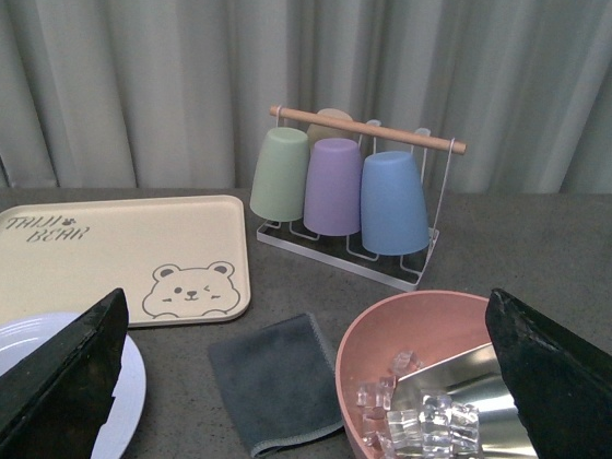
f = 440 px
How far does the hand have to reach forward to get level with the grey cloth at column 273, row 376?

20.6 cm.

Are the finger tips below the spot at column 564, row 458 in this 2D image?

No.

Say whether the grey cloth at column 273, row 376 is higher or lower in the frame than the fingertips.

Lower.

